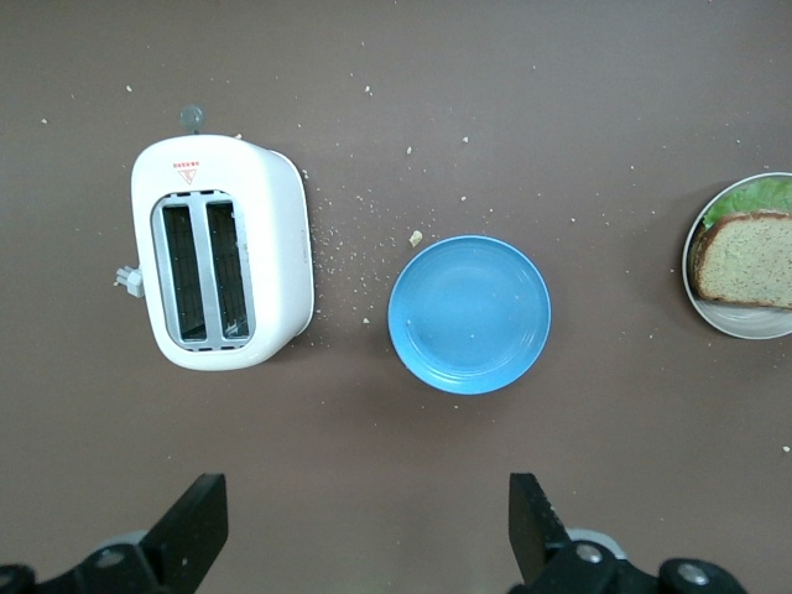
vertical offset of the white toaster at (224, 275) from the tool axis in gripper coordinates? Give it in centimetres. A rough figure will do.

Up 6 cm

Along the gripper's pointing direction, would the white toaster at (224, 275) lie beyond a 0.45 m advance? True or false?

False

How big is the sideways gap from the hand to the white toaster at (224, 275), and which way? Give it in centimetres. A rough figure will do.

Left 16 cm

